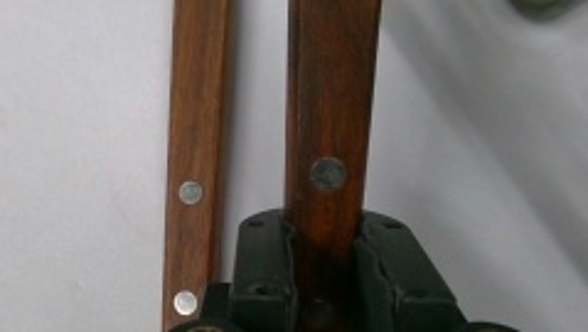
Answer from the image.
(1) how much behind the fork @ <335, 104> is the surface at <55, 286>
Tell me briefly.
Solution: Around 5.4 centimeters, I think.
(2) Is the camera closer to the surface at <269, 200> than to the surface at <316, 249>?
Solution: no
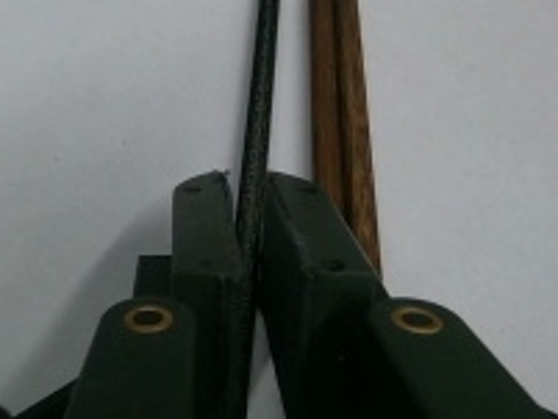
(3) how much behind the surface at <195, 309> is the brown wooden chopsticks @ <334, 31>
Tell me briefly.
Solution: Around 6.7 centimeters, I think.
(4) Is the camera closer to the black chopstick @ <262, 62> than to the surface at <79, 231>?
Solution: no
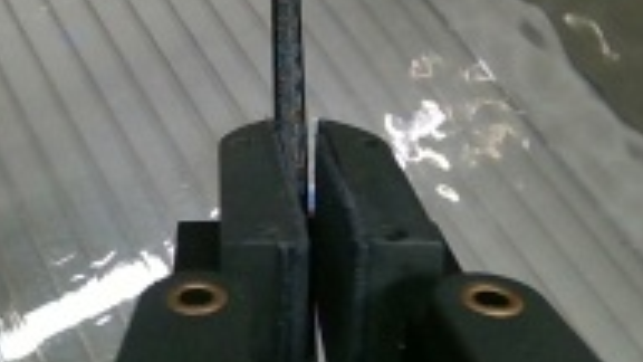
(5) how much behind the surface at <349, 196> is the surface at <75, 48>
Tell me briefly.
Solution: Around 10.9 centimeters, I think.
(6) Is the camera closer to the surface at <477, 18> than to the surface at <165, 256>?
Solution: no
